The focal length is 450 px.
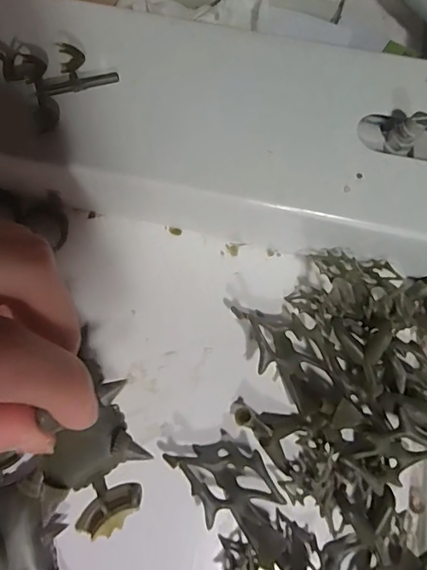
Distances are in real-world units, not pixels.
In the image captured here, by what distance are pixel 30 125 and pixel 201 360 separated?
10.8 cm

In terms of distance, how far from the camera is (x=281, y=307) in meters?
0.191

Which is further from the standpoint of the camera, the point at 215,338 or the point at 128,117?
the point at 215,338

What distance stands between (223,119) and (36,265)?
0.309ft

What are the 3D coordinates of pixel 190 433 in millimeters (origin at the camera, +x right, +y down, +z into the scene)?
(-11, 53, 178)

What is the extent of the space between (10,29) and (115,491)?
0.161m

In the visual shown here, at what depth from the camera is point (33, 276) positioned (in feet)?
0.333

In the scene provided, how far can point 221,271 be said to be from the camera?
190mm

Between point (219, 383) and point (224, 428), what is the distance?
1.6 cm

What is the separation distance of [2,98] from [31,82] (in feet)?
0.039

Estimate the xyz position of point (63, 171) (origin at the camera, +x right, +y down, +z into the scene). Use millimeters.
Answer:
(-53, -39, 146)

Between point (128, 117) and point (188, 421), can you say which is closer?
point (128, 117)

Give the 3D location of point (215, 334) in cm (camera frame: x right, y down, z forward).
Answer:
(-0.1, 1.8, 18.5)

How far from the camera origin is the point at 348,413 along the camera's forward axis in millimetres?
170

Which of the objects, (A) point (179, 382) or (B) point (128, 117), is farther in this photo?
(A) point (179, 382)

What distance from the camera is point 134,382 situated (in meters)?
0.178

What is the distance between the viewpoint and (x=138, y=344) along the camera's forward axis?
0.181 m

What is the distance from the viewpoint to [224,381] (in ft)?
0.600

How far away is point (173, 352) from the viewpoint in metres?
0.182

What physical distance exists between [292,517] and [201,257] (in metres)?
0.098

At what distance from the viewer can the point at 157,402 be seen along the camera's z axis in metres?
0.178
